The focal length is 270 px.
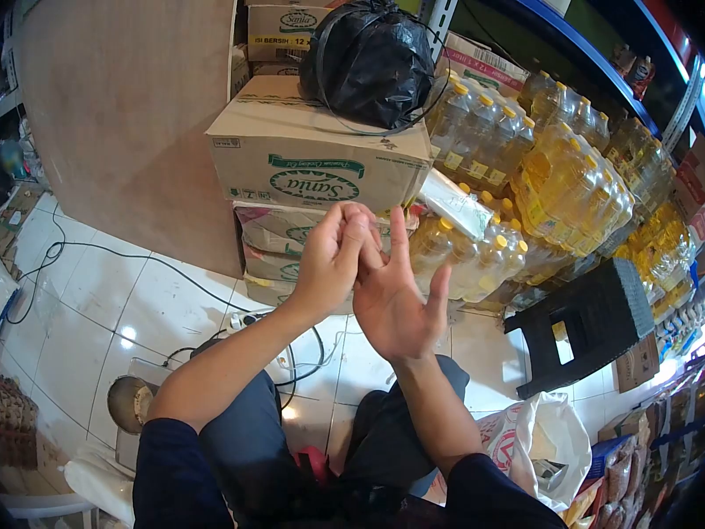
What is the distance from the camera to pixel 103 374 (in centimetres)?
58.2

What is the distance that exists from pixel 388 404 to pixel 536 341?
0.708m

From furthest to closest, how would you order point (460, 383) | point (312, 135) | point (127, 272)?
point (127, 272)
point (460, 383)
point (312, 135)

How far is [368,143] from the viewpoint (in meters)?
0.383

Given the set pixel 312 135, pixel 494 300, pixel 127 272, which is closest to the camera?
pixel 312 135

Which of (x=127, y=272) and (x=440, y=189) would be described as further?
(x=127, y=272)

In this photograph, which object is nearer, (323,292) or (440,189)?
(323,292)

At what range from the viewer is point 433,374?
11.18 inches

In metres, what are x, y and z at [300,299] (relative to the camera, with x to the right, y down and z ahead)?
(-0.049, 0.033, 0.253)

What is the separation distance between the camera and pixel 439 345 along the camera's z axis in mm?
906

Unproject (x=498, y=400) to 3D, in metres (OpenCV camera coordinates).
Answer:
(0.553, 0.508, 0.812)

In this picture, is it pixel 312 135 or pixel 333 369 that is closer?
pixel 312 135

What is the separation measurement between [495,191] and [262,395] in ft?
2.294

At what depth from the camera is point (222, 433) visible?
0.291m

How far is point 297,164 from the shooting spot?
1.343 ft

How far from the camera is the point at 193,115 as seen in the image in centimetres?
42.8

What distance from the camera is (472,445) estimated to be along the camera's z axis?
11.60 inches

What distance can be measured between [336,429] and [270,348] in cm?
58.9

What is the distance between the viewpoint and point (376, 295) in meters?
0.284

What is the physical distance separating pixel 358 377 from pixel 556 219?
70.9 centimetres

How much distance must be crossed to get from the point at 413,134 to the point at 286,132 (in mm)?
212

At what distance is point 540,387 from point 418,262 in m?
0.709

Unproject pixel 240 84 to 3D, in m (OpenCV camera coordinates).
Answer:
(-0.265, -0.434, 0.503)
